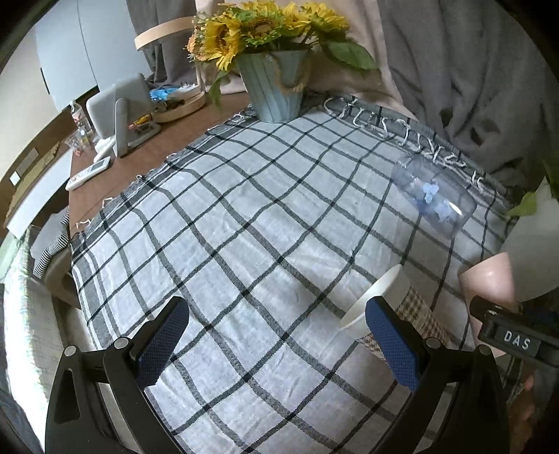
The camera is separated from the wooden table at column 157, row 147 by 403 millimeters.
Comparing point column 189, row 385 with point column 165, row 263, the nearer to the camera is point column 189, row 385.
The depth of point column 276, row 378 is 159 millimeters.
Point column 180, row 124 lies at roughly 459 millimeters from the camera.
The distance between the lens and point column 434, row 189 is 203 millimeters.
